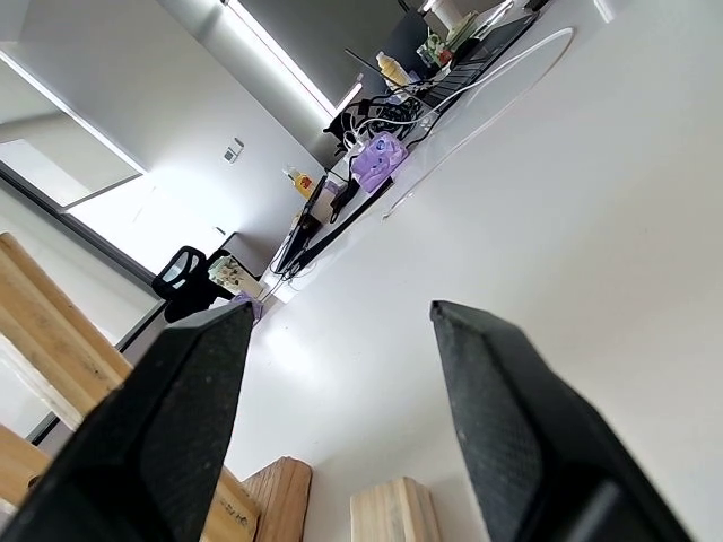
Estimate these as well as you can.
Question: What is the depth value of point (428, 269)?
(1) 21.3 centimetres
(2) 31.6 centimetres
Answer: 2

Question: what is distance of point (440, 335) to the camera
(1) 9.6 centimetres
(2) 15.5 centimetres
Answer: 1

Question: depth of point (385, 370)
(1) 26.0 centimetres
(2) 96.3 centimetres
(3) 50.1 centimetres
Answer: 1

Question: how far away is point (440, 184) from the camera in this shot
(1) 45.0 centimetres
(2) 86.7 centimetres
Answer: 1

